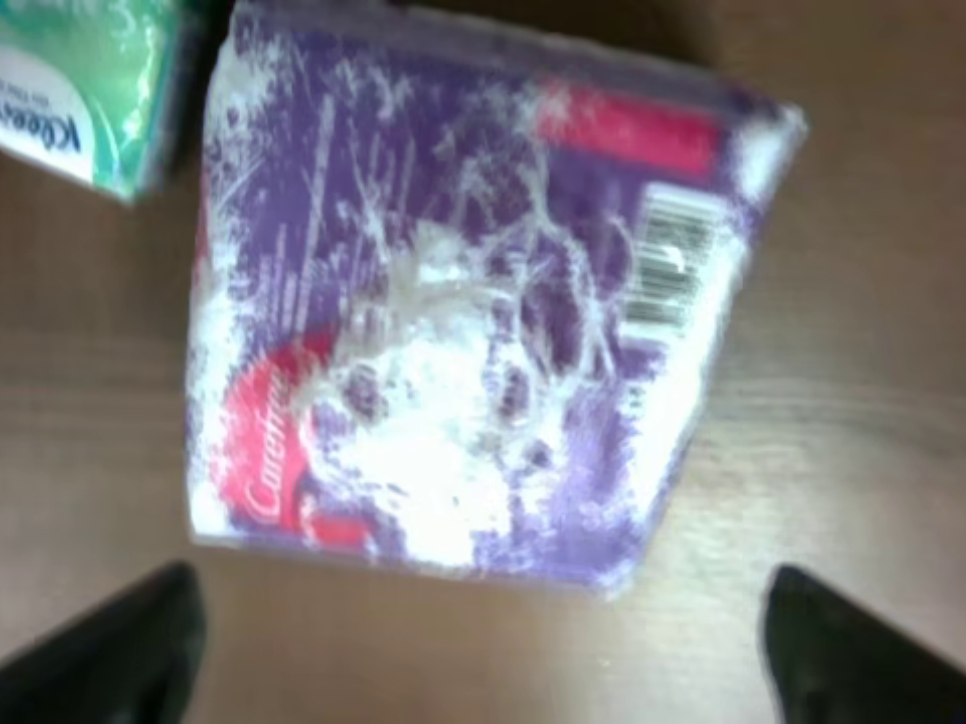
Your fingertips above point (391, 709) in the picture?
Yes.

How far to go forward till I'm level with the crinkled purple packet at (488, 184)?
0.061 meters along the approach axis.

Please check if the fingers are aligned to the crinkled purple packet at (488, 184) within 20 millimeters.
No.

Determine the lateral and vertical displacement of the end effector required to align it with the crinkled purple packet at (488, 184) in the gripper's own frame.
You'd move 0.001 meters right and 0.049 meters up.

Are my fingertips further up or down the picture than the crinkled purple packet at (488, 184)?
The fingertips are further down in the picture.

